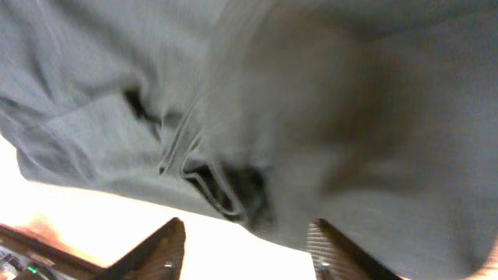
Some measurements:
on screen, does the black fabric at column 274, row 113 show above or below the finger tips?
Above
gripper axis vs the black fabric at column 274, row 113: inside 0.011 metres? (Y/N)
N
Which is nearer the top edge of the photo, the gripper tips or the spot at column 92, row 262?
The gripper tips
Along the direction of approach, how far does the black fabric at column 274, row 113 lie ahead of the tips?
Roughly 84 millimetres
